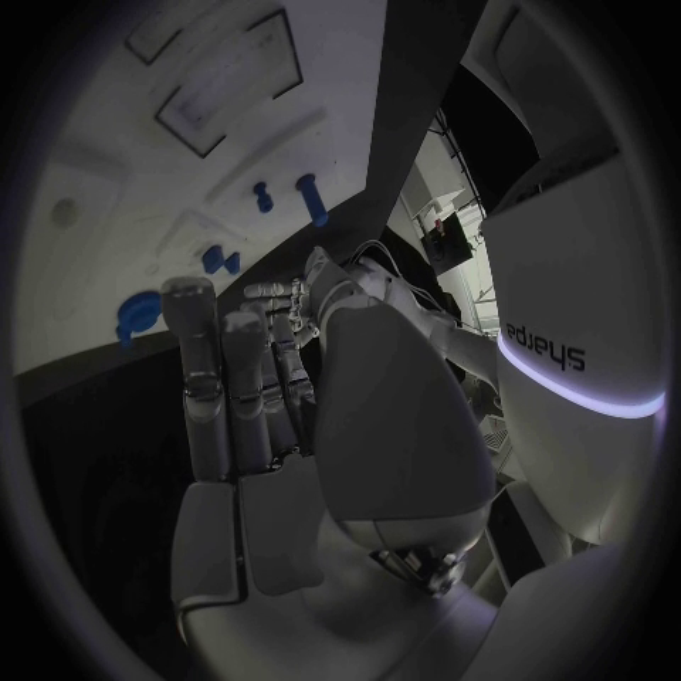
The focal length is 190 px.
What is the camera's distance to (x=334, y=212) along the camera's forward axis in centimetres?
28.2

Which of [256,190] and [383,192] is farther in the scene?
[383,192]

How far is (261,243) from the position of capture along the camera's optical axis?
0.784 ft

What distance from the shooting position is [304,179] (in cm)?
15.7

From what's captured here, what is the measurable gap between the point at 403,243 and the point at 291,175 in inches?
56.18

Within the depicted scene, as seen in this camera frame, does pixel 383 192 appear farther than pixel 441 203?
No

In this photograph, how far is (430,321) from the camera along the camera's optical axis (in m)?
0.522

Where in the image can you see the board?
(128, 170)

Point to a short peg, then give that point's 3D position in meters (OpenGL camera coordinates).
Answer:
[312,199], at (-0.020, 0.104, -0.159)

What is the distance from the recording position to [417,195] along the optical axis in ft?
4.006

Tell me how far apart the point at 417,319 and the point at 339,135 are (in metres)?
0.438

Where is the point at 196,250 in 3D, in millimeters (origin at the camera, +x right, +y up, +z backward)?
(-139, 72, -156)

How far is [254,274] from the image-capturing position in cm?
32.8

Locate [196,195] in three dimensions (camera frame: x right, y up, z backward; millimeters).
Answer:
(-106, 89, -108)

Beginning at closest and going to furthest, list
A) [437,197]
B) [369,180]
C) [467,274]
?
[369,180]
[437,197]
[467,274]

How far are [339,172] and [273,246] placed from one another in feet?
0.443

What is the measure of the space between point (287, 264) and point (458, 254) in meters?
1.572

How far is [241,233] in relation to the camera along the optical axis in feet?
0.616

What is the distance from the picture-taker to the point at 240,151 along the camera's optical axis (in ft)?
0.330
